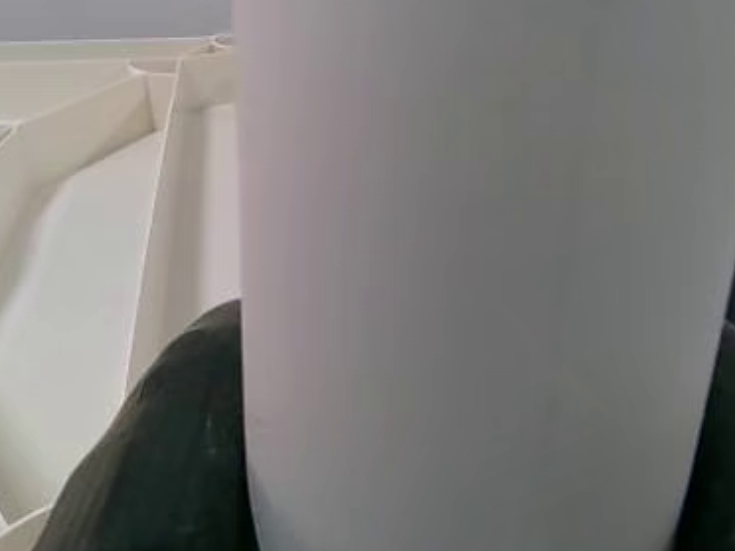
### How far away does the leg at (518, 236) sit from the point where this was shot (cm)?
about 5.1 cm

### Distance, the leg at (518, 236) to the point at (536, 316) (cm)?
about 0.5 cm

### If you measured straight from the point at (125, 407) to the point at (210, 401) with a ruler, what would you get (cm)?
about 1.0 cm

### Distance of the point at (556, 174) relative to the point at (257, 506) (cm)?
about 3.3 cm

